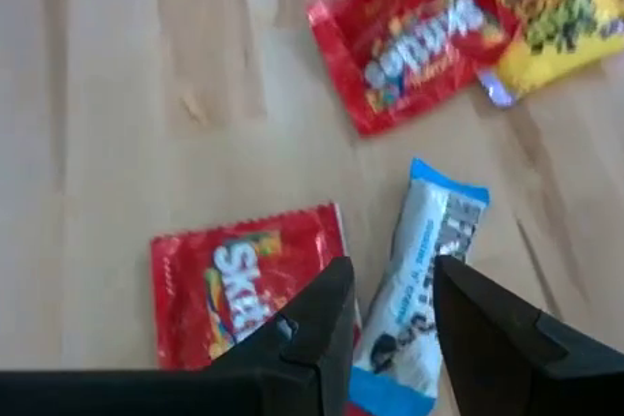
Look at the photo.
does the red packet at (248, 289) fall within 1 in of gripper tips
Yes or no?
no
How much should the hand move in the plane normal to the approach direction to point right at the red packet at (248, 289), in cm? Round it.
It's 5 cm to the left and 3 cm down.
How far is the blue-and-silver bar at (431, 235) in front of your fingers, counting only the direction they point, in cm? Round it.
The blue-and-silver bar at (431, 235) is 4 cm ahead.
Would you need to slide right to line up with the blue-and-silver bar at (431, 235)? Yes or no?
yes
